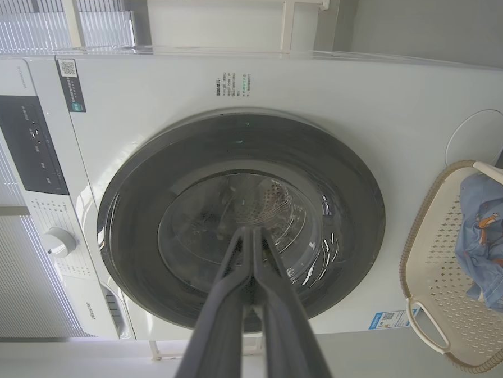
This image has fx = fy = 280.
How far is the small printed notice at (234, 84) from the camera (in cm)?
36.0
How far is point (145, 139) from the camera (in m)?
0.385
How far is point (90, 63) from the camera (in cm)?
33.4
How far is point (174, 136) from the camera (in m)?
0.332
